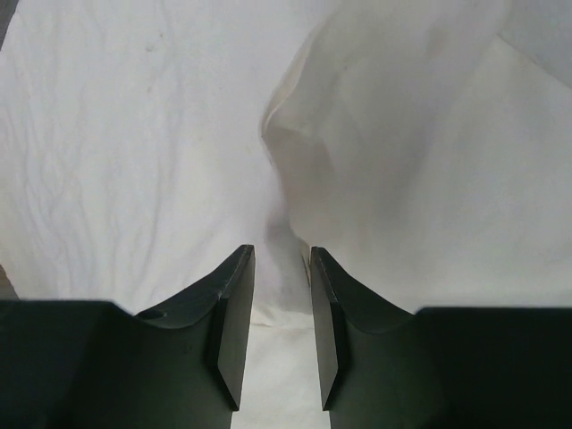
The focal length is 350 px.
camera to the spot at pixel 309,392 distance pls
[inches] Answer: 8.9 inches.
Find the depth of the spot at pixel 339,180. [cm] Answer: 17.3 centimetres.
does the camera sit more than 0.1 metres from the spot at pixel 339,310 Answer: No.
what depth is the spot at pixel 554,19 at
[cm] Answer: 11.6 centimetres.
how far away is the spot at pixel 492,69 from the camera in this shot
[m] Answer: 0.128 metres.
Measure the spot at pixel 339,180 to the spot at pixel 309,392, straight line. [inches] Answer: 5.7 inches.
